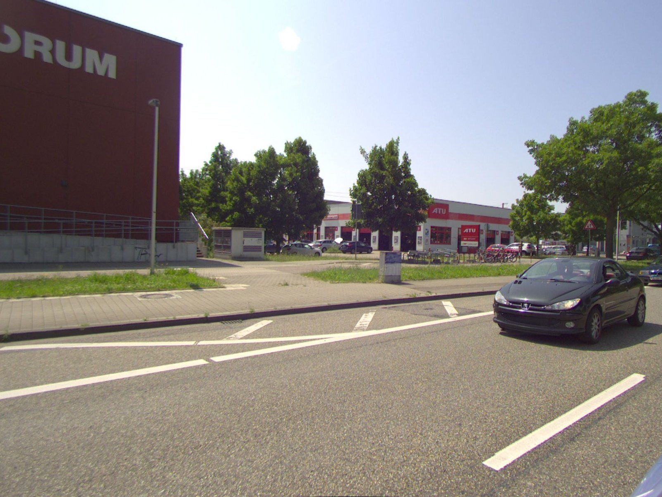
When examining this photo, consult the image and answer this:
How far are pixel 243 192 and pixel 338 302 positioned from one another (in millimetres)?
22680

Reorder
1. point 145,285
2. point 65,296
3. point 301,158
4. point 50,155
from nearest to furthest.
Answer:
point 65,296
point 145,285
point 50,155
point 301,158

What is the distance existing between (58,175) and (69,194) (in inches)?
37.4

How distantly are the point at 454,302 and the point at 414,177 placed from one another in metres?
19.5

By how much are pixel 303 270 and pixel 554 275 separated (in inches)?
395

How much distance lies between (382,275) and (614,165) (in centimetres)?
1976

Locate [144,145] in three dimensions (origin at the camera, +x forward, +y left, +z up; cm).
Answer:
(2326, 1029, 550)

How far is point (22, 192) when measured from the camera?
20235 millimetres

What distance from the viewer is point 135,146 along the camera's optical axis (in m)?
23.0

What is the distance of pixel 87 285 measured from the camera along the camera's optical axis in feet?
35.7

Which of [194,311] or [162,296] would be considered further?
[162,296]

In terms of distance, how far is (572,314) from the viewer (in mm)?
6194

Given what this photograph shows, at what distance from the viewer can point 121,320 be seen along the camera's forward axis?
7.76 meters

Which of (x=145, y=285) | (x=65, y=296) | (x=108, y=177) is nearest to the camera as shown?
(x=65, y=296)

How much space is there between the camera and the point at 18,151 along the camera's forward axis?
20.1 metres

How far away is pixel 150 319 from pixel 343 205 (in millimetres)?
59183

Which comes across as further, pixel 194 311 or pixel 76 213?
pixel 76 213

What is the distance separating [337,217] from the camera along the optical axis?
6743 centimetres

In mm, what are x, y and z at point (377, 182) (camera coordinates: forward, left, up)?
(28132, -3219, 4405)

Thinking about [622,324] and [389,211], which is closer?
[622,324]

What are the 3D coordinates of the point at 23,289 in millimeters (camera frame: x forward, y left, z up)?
(10019, 7188, -921)

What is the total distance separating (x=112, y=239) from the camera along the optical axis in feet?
68.9

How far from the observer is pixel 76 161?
21.5m
